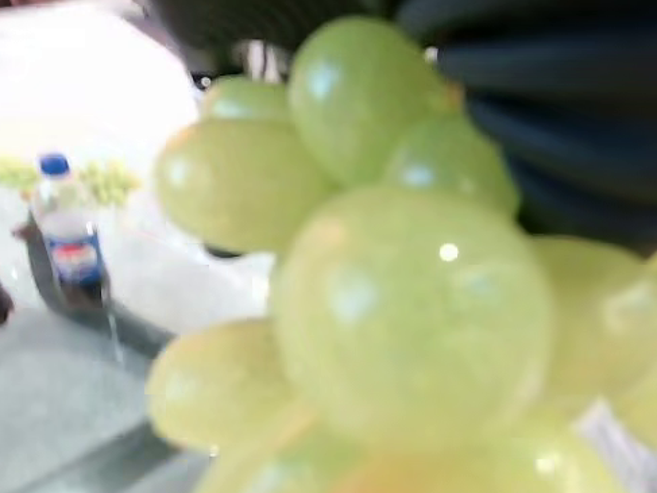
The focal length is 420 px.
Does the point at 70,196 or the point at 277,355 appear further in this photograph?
the point at 70,196

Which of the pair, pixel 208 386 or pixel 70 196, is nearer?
pixel 208 386

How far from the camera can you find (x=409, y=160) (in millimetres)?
63

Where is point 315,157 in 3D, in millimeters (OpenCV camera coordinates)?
(-2, -15, 70)

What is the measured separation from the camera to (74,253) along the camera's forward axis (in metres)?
0.480

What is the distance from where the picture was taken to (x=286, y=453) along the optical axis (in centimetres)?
6.2

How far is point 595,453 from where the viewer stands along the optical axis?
0.207 ft

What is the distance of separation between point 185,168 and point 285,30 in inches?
1.17

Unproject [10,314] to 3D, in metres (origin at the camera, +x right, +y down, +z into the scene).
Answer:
(-0.363, 0.078, 0.494)

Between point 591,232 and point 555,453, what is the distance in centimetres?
3.2

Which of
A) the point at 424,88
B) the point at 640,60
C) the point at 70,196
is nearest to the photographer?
the point at 640,60

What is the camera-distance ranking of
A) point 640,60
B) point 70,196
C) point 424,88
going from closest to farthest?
point 640,60 → point 424,88 → point 70,196

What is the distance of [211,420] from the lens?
2.70 inches

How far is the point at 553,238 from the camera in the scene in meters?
0.064

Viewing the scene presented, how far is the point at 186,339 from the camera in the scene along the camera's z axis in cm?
7.5

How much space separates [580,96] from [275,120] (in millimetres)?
46

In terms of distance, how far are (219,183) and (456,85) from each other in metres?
0.039

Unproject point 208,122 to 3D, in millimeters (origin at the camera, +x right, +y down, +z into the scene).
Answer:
(-20, -21, 73)

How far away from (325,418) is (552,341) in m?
0.034

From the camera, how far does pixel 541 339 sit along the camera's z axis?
55 mm

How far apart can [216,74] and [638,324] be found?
3.41 inches

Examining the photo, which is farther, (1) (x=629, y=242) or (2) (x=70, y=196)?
(2) (x=70, y=196)

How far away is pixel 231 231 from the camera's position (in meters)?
0.071
